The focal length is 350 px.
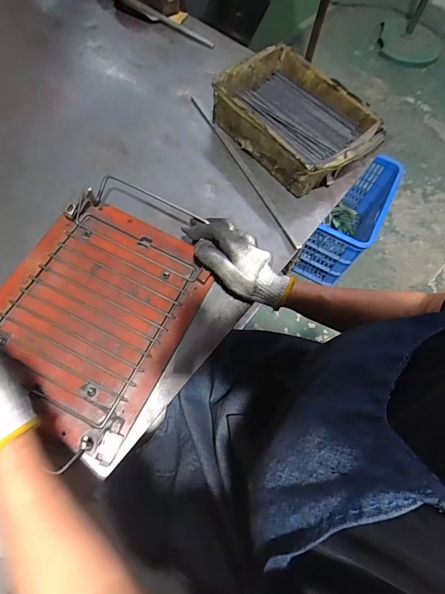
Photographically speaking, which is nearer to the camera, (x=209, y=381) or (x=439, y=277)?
(x=209, y=381)

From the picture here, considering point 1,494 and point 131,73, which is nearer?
point 1,494

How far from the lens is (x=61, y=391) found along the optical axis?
426mm

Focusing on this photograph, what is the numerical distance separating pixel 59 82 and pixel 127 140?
19.6 centimetres

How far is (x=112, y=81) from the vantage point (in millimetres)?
681

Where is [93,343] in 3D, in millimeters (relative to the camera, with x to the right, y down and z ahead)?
(-167, 60, 452)

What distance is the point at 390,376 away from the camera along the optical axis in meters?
0.262

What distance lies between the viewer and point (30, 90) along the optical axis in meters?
0.611

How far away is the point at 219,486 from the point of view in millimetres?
467

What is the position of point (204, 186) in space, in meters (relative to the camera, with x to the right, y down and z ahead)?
(-0.030, -0.184, 0.581)

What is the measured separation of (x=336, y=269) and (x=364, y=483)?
3.519 feet

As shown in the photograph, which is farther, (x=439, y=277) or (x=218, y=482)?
(x=439, y=277)

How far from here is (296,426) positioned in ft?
0.956

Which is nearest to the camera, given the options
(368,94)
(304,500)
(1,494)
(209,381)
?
(304,500)

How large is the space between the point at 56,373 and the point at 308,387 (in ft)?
1.005

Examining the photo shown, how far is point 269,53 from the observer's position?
0.613 m

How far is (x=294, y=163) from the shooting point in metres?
0.532

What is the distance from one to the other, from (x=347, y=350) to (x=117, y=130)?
524 millimetres

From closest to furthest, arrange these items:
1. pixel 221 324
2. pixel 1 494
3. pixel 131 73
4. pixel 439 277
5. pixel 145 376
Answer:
pixel 1 494 → pixel 145 376 → pixel 221 324 → pixel 131 73 → pixel 439 277

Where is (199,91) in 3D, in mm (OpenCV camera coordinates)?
(-43, -389, 661)

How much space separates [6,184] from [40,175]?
5.1 cm

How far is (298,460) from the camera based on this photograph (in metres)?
0.259

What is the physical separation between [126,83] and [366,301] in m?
0.607
